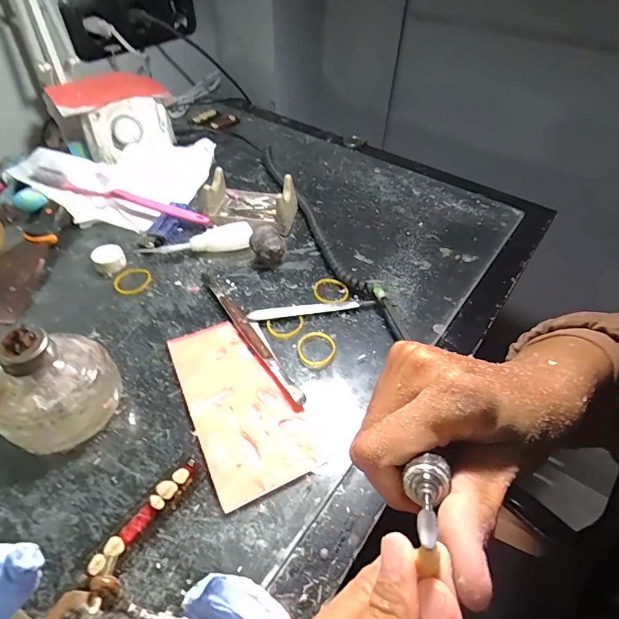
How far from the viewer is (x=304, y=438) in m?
0.276

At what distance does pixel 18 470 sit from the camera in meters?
0.255

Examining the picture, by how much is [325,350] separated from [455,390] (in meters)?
0.193

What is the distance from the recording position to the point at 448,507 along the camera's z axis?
0.422 ft

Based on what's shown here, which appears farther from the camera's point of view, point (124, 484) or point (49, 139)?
point (49, 139)

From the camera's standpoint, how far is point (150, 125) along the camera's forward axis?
495mm

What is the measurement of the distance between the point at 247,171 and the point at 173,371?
327 mm

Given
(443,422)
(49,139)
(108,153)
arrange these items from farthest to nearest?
(49,139)
(108,153)
(443,422)

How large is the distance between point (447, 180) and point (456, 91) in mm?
365

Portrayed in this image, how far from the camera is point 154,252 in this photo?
0.397m

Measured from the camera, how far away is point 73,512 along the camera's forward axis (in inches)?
9.51

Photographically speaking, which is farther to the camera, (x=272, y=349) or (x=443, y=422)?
(x=272, y=349)

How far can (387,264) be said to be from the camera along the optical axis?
1.350 ft

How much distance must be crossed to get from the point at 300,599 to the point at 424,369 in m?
0.156

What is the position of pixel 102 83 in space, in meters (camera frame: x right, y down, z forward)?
(-0.267, -0.291, 0.507)

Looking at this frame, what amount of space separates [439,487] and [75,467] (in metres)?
0.238

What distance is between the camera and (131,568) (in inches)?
8.85

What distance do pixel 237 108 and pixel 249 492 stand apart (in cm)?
64.2

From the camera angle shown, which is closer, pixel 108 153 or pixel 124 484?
pixel 124 484

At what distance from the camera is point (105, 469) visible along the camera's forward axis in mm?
260

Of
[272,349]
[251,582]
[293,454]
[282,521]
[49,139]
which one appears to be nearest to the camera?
[251,582]

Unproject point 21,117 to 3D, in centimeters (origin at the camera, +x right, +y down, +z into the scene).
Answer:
(-39.7, -26.4, 54.0)

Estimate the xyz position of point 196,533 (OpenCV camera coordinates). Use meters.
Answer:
(-0.068, 0.136, 0.238)
